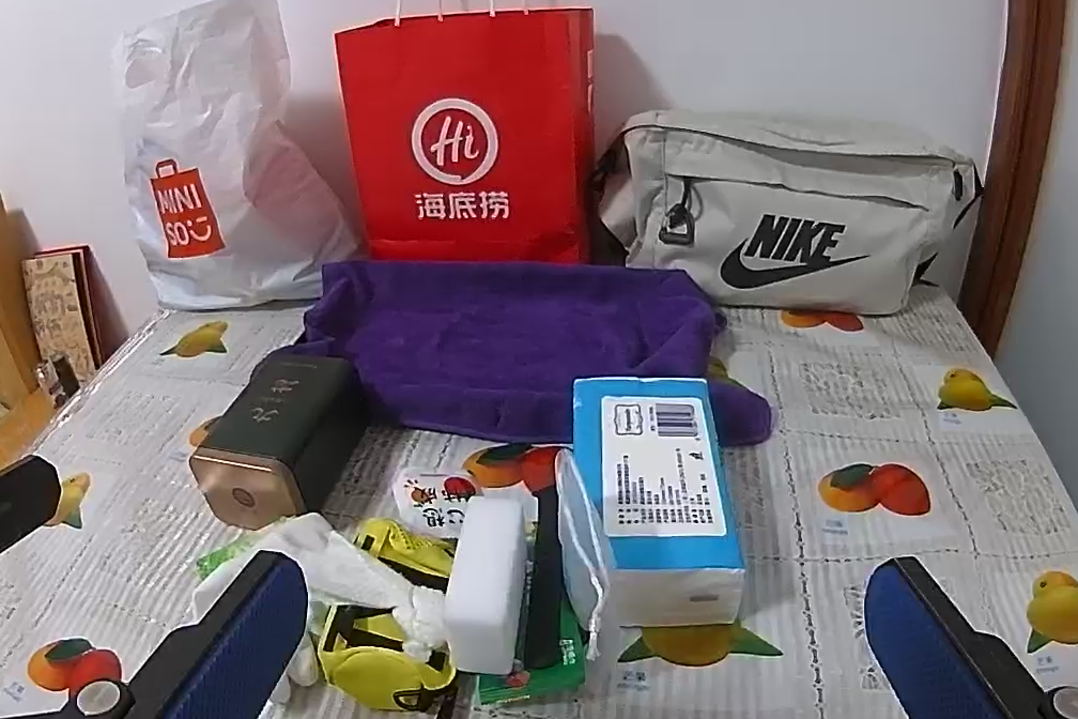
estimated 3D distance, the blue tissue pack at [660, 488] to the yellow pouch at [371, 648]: 17.5 centimetres
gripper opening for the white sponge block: 3.6 centimetres
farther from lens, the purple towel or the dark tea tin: the purple towel
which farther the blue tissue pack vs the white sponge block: the blue tissue pack
